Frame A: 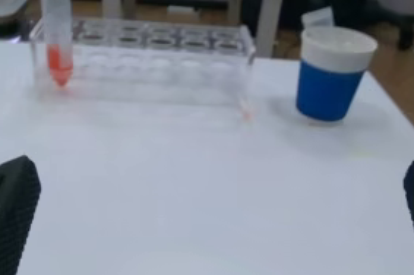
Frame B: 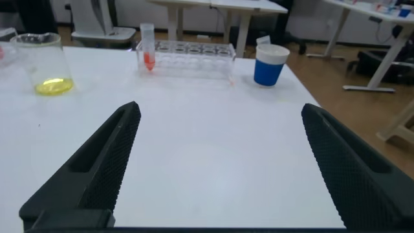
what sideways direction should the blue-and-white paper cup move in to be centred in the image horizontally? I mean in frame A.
Left.
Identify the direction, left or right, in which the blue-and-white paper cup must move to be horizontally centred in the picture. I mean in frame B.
Left.
